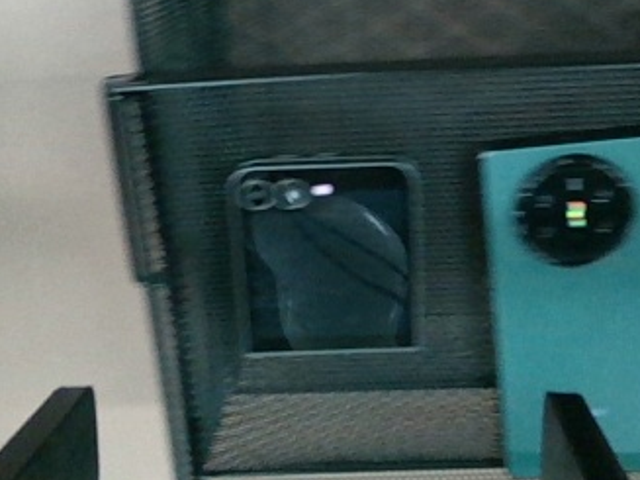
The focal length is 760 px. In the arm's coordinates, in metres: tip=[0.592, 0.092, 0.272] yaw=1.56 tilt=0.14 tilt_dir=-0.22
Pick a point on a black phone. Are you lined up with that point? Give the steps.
Black phone: pixel (325, 259)
Where the gripper would land: (355, 198)
Gap right in the image ≈ -0.013 m
Gap up in the image ≈ -0.025 m
Image right, in the arm's axes = (cos(yaw), sin(yaw)) = (cos(1.56), sin(1.56)) = (0.011, 1.000)
Image up, in the arm's axes = (-sin(yaw), cos(yaw)) = (-1.000, 0.011)
Move = gap right × image right + gap up × image up = -0.013 × (0.011, 1.000) + (-0.025) × (-1.000, 0.011) = (0.025, -0.013) m
New position = tip + move = (0.592, 0.092) + (0.025, -0.013) = (0.617, 0.079) m
Length of the move = √(0.025² + (-0.013)²) = 0.028 m
Lined up (within 0.02 m)? 0.028 ≥ 0.02, so no
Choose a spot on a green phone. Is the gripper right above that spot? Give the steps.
Green phone: pixel (576, 308)
Where the gripper would land: (355, 198)
Gap right in the image ≈ 0.087 m
Gap up in the image ≈ -0.044 m
Image right, in the arm's axes = (cos(yaw), sin(yaw)) = (cos(1.56), sin(1.56)) = (0.011, 1.000)
Image up, in the arm's axes = (-sin(yaw), cos(yaw)) = (-1.000, 0.011)
Move = gap right × image right + gap up × image up = 0.087 × (0.011, 1.000) + (-0.044) × (-1.000, 0.011) = (0.045, 0.087) m
New position = tip + move = (0.592, 0.092) + (0.045, 0.087) = (0.637, 0.179) m
Length of the move = √(0.045² + 0.087²) = 0.098 m
Lined up (within 0.02 m)? 0.098 ≥ 0.02, so no
